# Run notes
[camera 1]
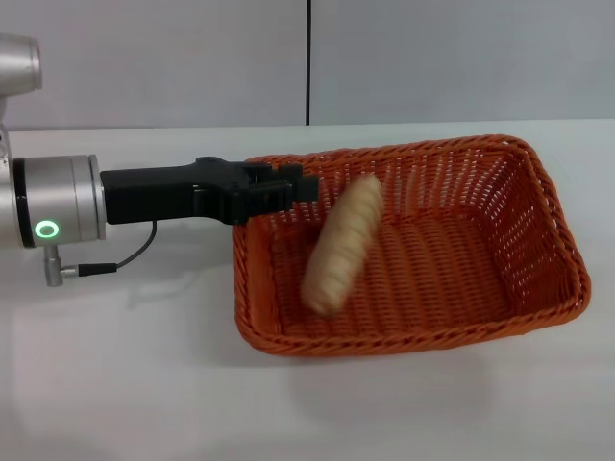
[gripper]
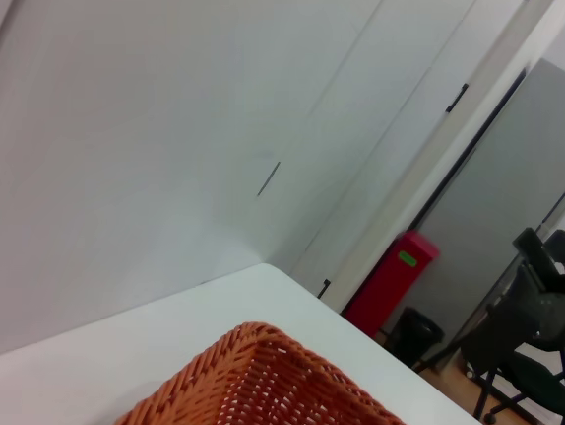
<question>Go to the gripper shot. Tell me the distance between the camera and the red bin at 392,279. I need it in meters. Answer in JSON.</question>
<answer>{"answer_m": 2.30}</answer>
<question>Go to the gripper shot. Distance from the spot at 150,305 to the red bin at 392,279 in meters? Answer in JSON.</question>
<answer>{"answer_m": 1.85}</answer>
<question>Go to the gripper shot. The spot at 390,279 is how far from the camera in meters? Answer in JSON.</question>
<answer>{"answer_m": 2.30}</answer>
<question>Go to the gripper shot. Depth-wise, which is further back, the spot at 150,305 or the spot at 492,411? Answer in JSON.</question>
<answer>{"answer": "spot at 492,411"}</answer>
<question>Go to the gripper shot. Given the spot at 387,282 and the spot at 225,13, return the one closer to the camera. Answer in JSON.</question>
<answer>{"answer": "spot at 225,13"}</answer>
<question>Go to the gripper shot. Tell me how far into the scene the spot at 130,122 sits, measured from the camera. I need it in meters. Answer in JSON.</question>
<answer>{"answer_m": 0.34}</answer>
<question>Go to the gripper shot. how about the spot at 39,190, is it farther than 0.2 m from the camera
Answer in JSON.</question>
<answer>{"answer": true}</answer>
